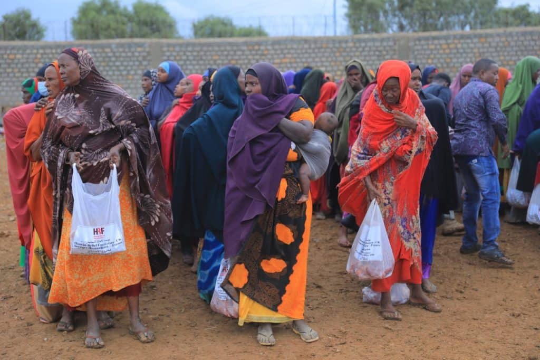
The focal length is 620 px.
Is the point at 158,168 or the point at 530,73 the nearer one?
the point at 158,168

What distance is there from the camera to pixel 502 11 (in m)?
35.4

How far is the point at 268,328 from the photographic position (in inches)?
178

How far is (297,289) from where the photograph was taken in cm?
446

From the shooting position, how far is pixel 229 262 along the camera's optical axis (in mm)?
4621

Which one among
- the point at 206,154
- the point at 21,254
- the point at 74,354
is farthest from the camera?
the point at 21,254

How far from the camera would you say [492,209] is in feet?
20.4

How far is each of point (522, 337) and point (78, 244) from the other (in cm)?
325

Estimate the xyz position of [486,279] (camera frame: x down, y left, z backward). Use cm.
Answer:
(95, -207, -595)

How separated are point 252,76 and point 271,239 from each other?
1162mm

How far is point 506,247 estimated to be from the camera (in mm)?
6957

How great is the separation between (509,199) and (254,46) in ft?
53.8

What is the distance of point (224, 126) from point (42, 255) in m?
1.75

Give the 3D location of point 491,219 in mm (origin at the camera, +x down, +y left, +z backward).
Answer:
(396, -2231, -6270)

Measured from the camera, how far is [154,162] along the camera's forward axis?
15.4ft

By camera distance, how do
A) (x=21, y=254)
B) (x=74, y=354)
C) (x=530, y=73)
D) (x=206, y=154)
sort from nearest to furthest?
(x=74, y=354)
(x=206, y=154)
(x=21, y=254)
(x=530, y=73)

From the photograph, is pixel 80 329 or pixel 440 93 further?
pixel 440 93

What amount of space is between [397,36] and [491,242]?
1685 centimetres

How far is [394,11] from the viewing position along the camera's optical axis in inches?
1247

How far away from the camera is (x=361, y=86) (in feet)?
24.1

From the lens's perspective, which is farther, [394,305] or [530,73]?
[530,73]

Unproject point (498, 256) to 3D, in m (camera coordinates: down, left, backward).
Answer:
(0.77, -2.30, -6.26)

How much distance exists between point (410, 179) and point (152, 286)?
8.56 ft
